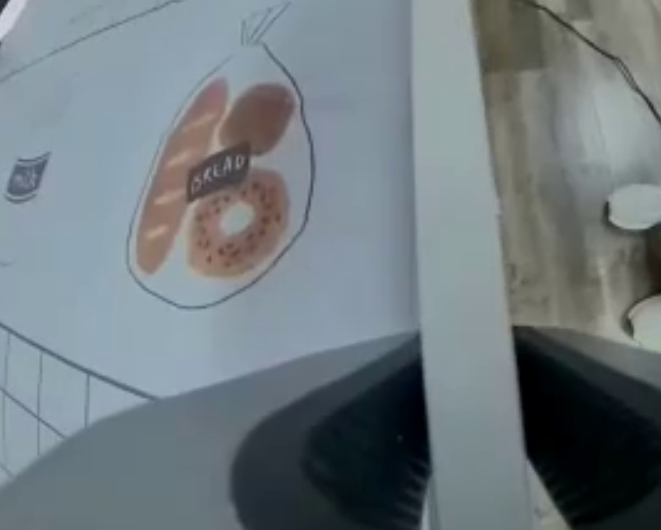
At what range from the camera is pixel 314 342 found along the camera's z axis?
0.592 ft

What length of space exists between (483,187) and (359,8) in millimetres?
187

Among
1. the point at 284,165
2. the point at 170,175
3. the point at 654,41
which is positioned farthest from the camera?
the point at 654,41

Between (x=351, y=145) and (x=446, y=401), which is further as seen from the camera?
(x=351, y=145)

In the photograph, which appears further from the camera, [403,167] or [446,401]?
[403,167]

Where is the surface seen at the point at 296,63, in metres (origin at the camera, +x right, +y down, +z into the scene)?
(-0.027, -0.122, 0.218)

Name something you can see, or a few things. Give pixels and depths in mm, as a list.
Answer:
- rail (451, 145): 92 mm

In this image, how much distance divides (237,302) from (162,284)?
0.06 metres

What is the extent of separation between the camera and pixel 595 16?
775 mm

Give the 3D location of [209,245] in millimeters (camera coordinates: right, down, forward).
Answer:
(-66, -9, 218)

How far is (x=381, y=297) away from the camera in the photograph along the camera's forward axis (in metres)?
0.17

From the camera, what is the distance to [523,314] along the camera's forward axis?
2.665ft

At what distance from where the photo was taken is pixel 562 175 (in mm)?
796

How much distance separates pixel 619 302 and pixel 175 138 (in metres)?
0.89

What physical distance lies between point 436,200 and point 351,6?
19.0 cm

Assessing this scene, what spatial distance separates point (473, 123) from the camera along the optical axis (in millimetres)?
90

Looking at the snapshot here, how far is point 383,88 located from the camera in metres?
0.19

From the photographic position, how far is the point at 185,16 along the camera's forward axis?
291 mm
